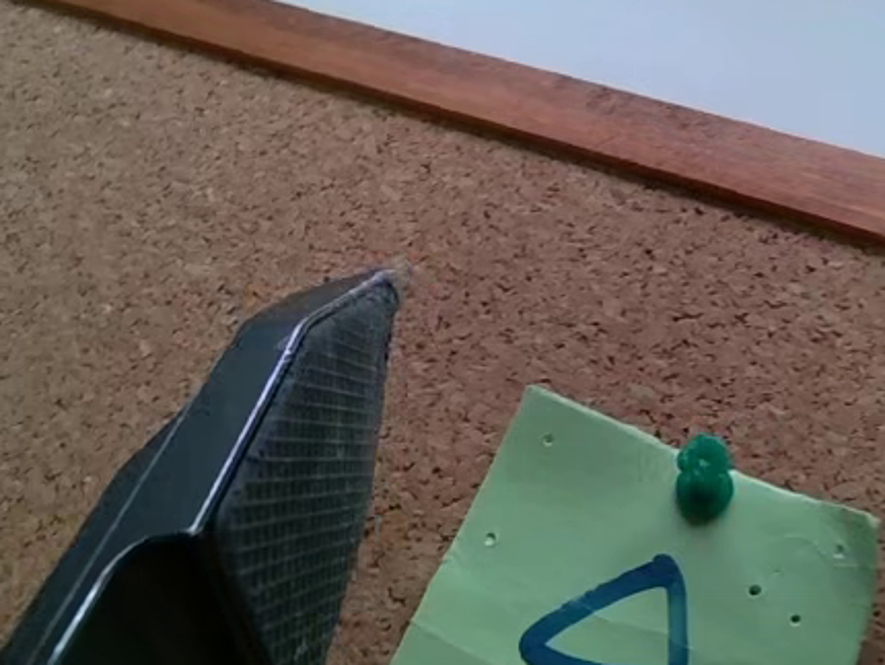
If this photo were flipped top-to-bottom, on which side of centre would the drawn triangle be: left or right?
right
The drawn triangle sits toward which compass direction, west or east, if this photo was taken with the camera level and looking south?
west
